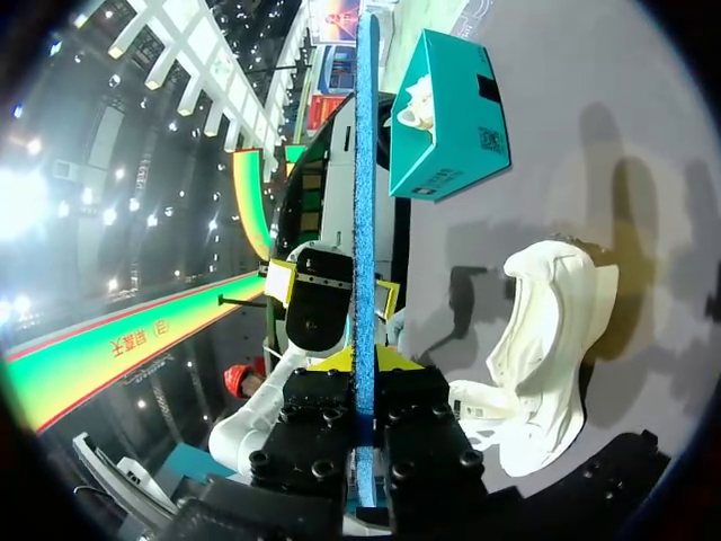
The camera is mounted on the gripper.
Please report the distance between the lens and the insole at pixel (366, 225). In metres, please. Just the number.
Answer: 0.07
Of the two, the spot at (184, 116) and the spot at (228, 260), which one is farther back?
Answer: spot at (228, 260)
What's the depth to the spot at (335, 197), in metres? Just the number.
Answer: 2.55
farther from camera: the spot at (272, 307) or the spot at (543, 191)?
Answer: spot at (272, 307)
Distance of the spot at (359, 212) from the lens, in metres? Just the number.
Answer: 0.07
